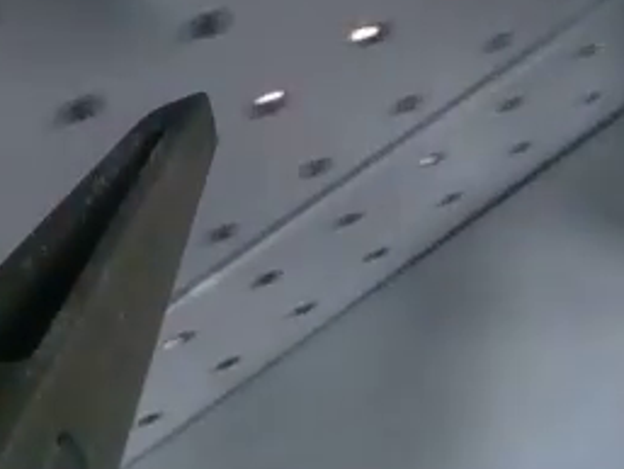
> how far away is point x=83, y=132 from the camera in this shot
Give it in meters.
0.148m, roughly.
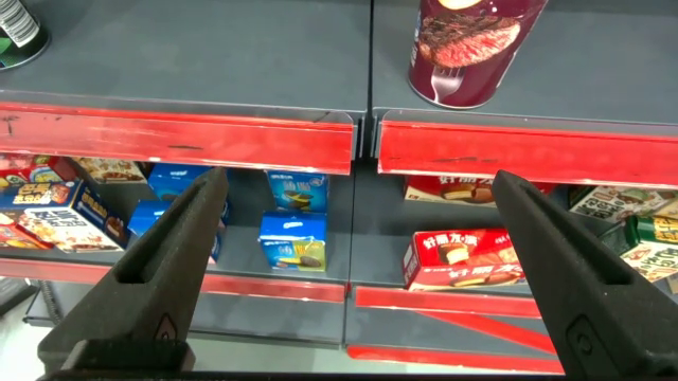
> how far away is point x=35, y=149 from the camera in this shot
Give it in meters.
0.262m, roughly.
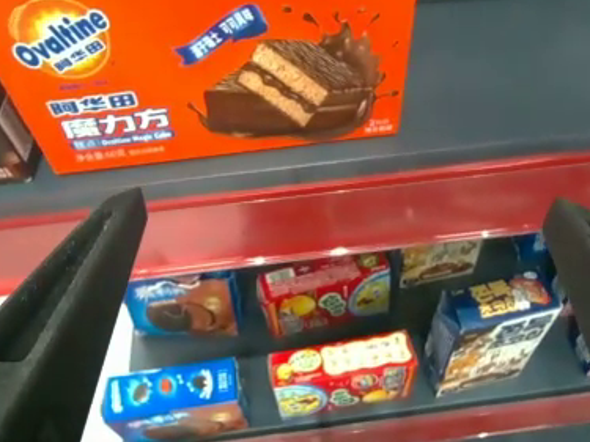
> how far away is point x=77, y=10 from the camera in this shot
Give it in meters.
0.177m, roughly.
